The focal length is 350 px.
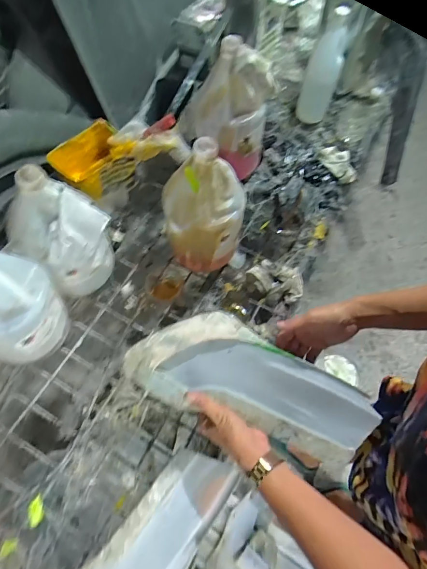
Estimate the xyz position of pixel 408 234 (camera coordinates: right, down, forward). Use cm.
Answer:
(101.3, -25.7, 181.7)

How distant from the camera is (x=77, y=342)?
71.9 centimetres

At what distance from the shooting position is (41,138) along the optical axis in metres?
1.34

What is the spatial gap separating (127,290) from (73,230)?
0.26 meters

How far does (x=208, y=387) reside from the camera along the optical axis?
0.52 m

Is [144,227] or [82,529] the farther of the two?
[144,227]

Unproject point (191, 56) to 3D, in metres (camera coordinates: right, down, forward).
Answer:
(-0.065, -0.663, 1.018)

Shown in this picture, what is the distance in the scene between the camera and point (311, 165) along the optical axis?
2.913ft

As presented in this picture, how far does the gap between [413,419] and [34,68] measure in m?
1.89

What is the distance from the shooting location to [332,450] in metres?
0.50

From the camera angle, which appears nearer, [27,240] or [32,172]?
[32,172]

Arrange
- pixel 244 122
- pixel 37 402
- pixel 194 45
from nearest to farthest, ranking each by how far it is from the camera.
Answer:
pixel 37 402, pixel 244 122, pixel 194 45

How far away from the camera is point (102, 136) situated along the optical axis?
2.684ft

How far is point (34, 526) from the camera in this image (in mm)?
556

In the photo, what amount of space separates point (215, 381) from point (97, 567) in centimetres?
32.2

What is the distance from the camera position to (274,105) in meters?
1.01

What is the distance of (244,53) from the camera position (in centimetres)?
63.7

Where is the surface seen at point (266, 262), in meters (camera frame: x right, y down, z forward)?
(0.114, -0.047, 0.745)

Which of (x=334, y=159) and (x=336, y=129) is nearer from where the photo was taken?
(x=334, y=159)

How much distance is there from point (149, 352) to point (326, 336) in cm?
29.5

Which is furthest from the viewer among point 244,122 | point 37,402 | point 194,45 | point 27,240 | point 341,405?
point 194,45

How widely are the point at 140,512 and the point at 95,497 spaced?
0.333ft

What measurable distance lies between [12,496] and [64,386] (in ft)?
0.61
